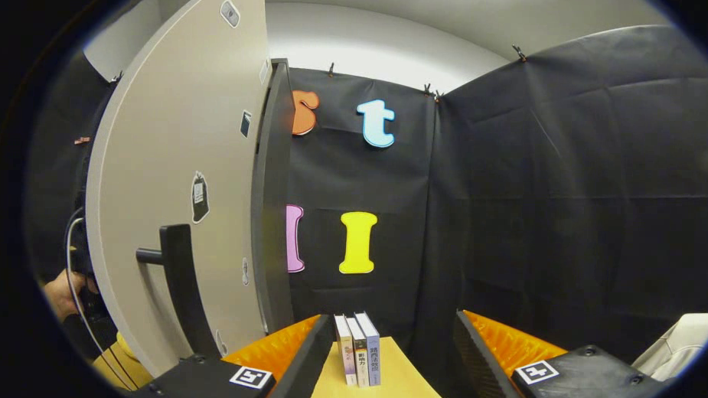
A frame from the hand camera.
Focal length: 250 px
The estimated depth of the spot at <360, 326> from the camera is 59.4 centimeters.
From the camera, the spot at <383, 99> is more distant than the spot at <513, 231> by 45.7 centimeters.
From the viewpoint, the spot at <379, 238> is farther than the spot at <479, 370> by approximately 99.6 centimeters.
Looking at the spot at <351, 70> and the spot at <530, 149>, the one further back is the spot at <351, 70>.
